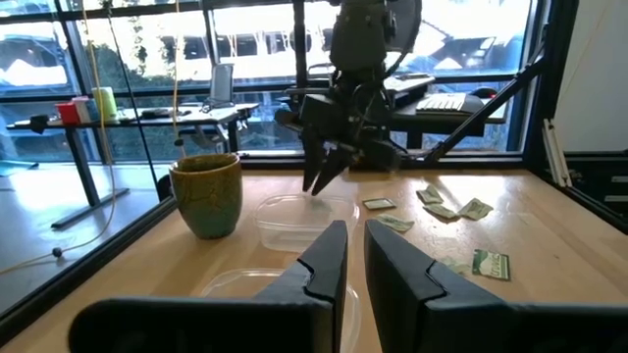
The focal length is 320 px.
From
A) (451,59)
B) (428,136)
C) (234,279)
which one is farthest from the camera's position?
(451,59)

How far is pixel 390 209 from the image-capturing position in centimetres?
54.9

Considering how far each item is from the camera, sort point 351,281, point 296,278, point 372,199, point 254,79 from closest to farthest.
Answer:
point 296,278, point 351,281, point 372,199, point 254,79

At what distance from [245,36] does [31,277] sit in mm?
2525

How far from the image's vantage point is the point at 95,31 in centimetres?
316.8

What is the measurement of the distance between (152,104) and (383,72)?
356.2cm

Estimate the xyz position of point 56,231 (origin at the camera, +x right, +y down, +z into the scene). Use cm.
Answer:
(-197.6, 39.3, 238.5)

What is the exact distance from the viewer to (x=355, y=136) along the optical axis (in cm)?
41.2

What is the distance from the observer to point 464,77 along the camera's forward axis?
2.976m

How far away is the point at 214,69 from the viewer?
2.914m

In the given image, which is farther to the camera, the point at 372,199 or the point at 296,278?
the point at 372,199

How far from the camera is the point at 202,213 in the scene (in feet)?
1.477

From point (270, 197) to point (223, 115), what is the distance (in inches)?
67.14

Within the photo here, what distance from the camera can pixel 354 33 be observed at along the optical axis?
354 millimetres

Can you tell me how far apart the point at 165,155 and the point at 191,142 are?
741 millimetres

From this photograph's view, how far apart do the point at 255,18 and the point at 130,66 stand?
4.627ft

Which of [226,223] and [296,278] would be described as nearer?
[296,278]

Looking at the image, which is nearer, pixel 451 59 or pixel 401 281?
pixel 401 281

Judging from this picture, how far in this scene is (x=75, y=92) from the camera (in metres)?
3.520

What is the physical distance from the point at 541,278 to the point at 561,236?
12.1cm

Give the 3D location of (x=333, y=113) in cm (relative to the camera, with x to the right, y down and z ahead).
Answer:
(2.0, -8.2, 38.8)

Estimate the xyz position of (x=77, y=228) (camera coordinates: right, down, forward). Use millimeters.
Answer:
(-1834, 374, 2406)

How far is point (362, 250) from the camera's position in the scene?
435 millimetres
